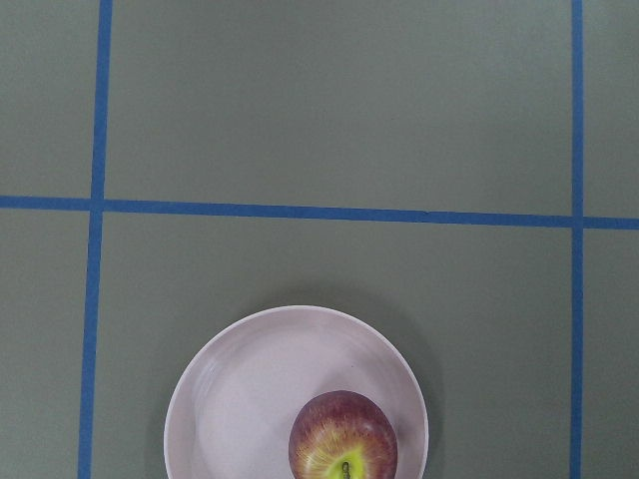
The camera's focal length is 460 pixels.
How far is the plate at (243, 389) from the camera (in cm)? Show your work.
Actual size: about 18.7 cm
Edges: (174, 392), (420, 392)
Apparent size = 420 - 174 = 246 px
Depth = focal length * actual size / apparent size = 460 * 18.7 / 246 = 35.0 cm
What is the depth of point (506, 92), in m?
0.399
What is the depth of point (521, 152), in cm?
39.8
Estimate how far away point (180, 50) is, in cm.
38.1
